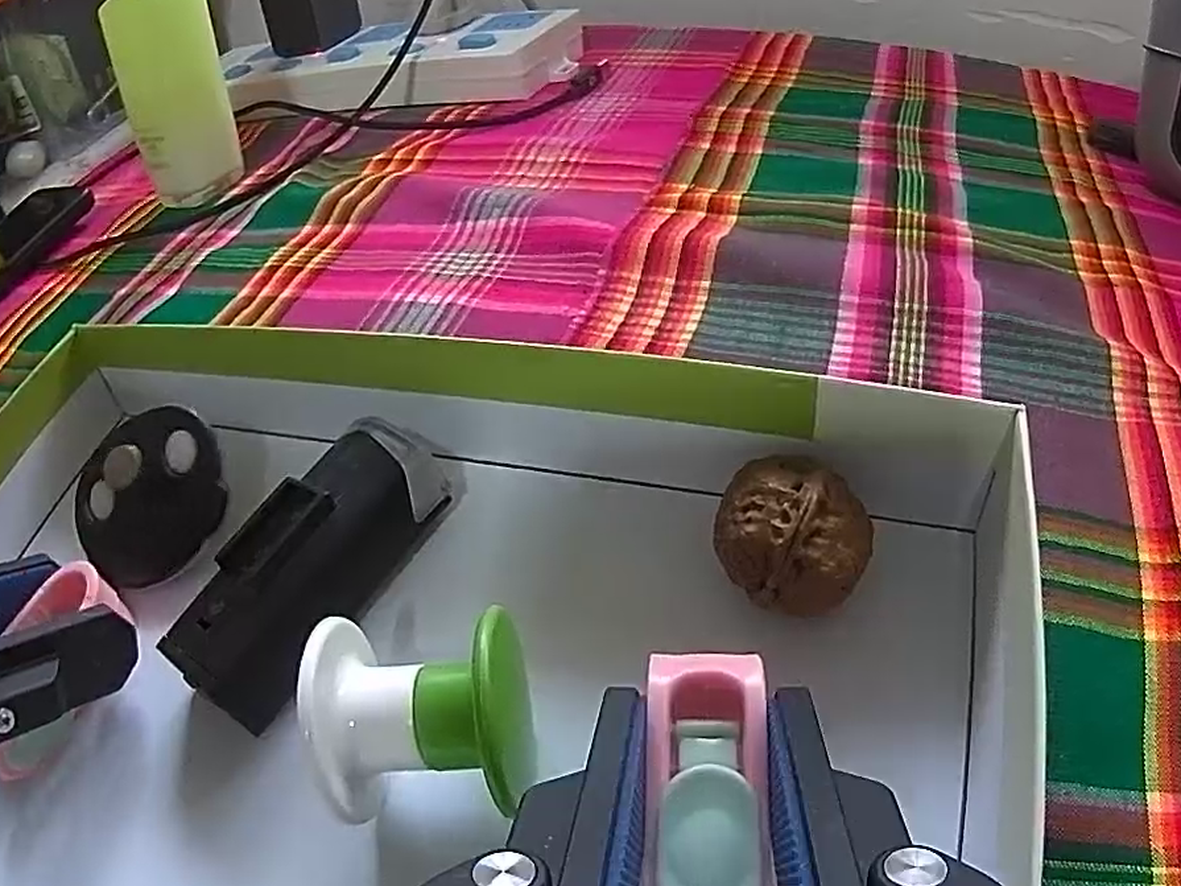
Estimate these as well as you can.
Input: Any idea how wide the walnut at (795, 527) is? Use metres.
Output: Roughly 0.028 m.
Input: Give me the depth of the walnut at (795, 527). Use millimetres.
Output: Estimated at 137 mm.
